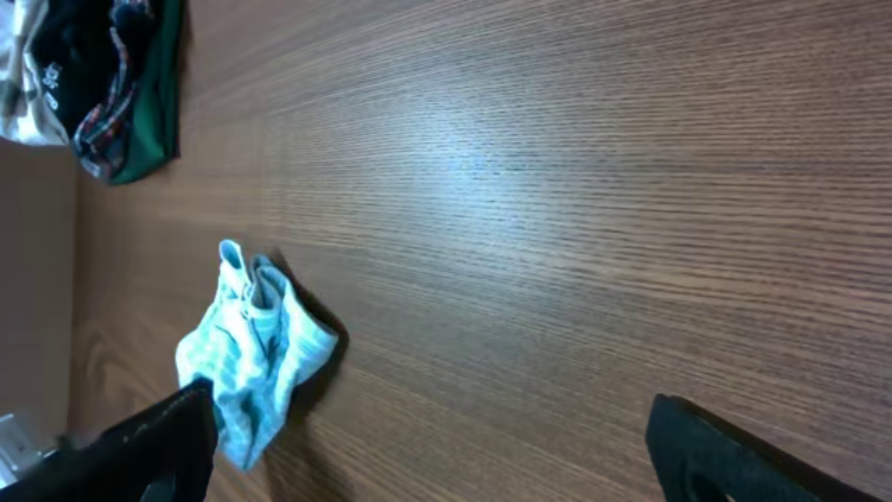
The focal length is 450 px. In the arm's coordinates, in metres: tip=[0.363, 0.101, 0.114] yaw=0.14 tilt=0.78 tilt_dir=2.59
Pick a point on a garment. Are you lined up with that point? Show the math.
Garment: pixel (258, 347)
Spot straight below the gripper: (619, 339)
Error right in the image ~ -0.241 m
Error up in the image ~ -0.028 m
Image right, in the arm's axes = (cos(yaw), sin(yaw)) = (cos(0.14), sin(0.14)) = (0.990, 0.140)
Image up, in the arm's axes = (-sin(yaw), cos(yaw)) = (-0.140, 0.990)
Move = error right * image right + error up * image up = -0.241 * (0.990, 0.140) + (-0.028) * (-0.140, 0.990) = (-0.235, -0.061) m
Goal = tip + move = (0.363, 0.101) + (-0.235, -0.061) = (0.128, 0.040) m
Distance to move = sqrt((-0.235)**2 + (-0.061)**2) = 0.243 m
Lined up (within 0.02 m)? 0.243 >= 0.02, so no
